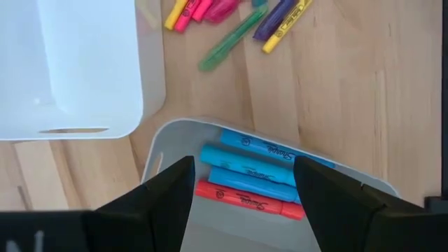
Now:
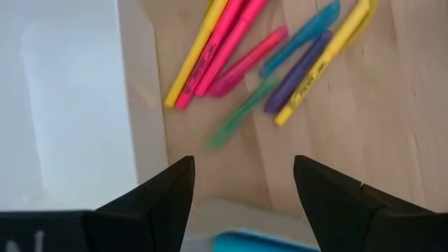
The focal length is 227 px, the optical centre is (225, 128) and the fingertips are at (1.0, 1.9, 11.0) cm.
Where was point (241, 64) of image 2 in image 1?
out of view
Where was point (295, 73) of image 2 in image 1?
[284, 4]
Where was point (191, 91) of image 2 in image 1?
[189, 15]
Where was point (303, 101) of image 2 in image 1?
[289, 30]
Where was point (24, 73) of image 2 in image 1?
out of view
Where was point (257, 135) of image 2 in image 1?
[246, 60]
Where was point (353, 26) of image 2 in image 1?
out of view
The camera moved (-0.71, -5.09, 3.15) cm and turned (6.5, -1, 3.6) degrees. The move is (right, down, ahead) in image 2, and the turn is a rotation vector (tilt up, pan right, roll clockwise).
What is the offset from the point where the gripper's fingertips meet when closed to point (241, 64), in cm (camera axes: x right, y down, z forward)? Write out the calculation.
In image 1: out of view, so can't triangulate
Depth by eye ~ 19.7 cm
Right of the camera = (x - centre x) * depth / focal length = (241 - 225) * 19.7 / 227 = 1.4 cm
Down from the camera = (y - centre y) * depth / focal length = (64 - 128) * 19.7 / 227 = -5.6 cm
From the fingertips = (right, down, depth) - fingertips = (1.4, -5.6, 19.7) - (1.0, 1.9, 11.0) = (0.4, -7.5, 8.7) cm
Between the fingers? no
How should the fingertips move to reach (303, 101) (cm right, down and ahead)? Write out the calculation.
In image 1: (289, 30)
Lens distortion: small
With the camera's turn undone = (289, 30) rotated by (-6.5, 1, -3.6) degrees = (285, 55)
Shift in y = 55 - 101 = -46 px
Pixels from centre = 55 - 128 = -73 px
Depth = (focal length * move down - pixels from centre * move ahead) / shift = (227 * (-5.09) - (-73) * 3.15) / (-46) = (-1155.43 - (-229.95)) / (-46) = -925.48 / (-46) = 20.1 cm
Right of the camera = (x - centre x) * depth / focal length = (303 - 225) * 20.1 / 227 = 6.9 cm
Down from the camera = (y - centre y) * depth / focal length = (101 - 128) * 20.1 / 227 = -2.4 cm
From the fingertips = (right, down, depth) - fingertips = (6.9, -2.4, 20.1) - (1.0, 1.9, 11.0) = (5.9, -4.3, 9.1) cm
Between the fingers? no
